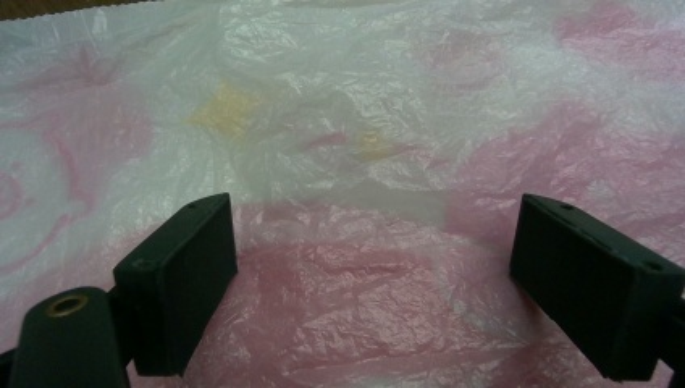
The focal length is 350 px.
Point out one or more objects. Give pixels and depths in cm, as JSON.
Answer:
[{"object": "crinkled bag", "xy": [356, 201], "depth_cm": 11.3}]

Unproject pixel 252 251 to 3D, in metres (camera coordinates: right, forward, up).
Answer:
(-0.027, 0.105, -0.017)

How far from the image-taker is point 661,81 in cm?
13.6

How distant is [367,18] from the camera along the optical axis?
0.509 feet

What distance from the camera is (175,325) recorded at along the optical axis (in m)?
0.06

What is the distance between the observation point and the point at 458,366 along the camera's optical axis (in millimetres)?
90

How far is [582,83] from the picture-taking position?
13.6 cm

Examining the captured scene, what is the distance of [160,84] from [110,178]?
0.141ft

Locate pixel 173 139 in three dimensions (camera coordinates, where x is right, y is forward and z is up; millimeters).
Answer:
(-60, 124, 19)

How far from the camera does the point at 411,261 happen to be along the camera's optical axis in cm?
10.3

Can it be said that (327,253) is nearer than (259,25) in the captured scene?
Yes

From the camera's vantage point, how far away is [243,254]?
0.343 feet

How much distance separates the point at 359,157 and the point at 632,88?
0.364 ft

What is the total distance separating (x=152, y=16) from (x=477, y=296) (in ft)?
0.57

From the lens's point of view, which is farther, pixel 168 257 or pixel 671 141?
pixel 671 141

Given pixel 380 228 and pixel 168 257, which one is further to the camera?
pixel 380 228

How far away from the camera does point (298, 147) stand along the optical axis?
0.402ft

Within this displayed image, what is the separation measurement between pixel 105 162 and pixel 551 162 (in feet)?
0.50
